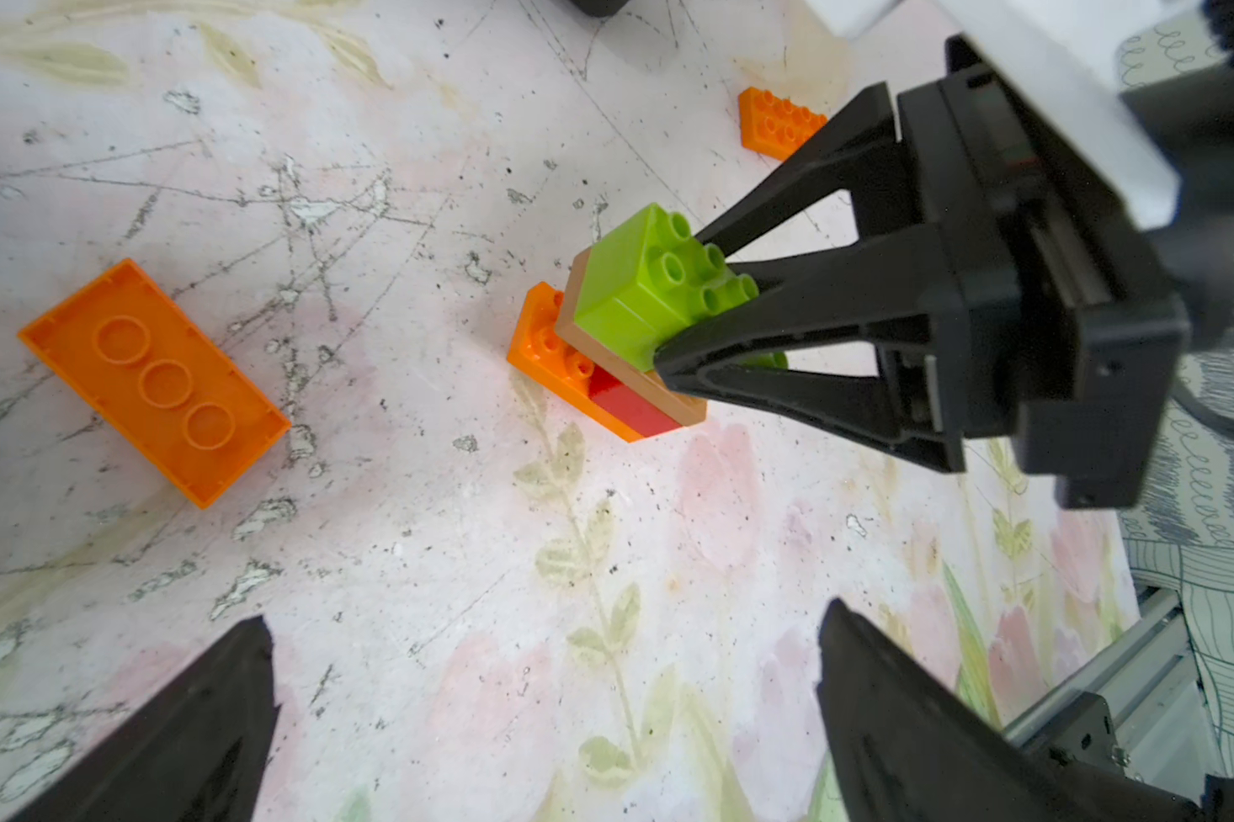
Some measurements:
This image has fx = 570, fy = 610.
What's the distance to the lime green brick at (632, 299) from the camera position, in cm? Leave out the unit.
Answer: 16.0
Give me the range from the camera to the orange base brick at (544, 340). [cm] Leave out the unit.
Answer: 19.6
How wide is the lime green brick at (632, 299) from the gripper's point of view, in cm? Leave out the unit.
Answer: 4.4
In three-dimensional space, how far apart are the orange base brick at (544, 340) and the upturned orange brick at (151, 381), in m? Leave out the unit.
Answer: 0.116
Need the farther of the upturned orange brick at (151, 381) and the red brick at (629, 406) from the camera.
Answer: red brick
